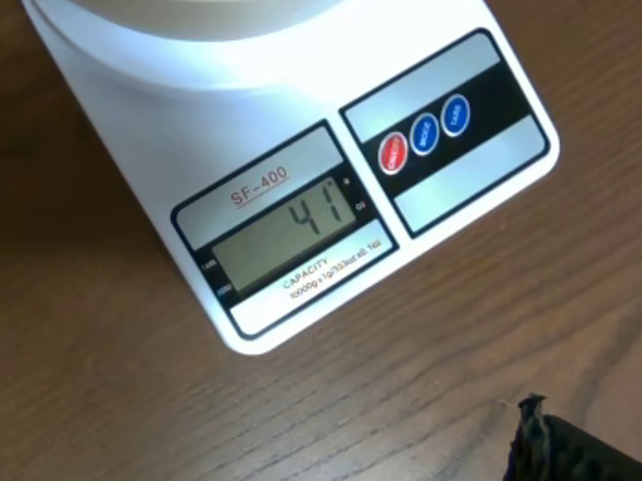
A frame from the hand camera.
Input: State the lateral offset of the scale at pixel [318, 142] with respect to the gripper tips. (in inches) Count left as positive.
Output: -1.2
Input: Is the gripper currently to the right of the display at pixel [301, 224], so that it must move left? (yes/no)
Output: No
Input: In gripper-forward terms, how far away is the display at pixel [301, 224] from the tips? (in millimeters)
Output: 125
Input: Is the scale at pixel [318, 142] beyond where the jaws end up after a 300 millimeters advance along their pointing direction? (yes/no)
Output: No
